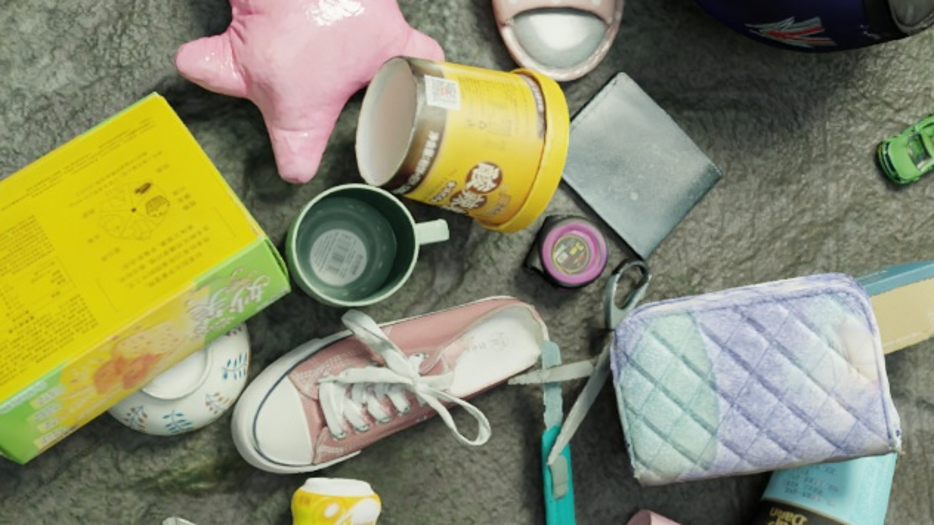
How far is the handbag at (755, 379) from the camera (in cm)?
97.1
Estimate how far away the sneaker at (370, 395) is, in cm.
96.6
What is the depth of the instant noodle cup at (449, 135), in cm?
95.4
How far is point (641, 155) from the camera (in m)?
1.047
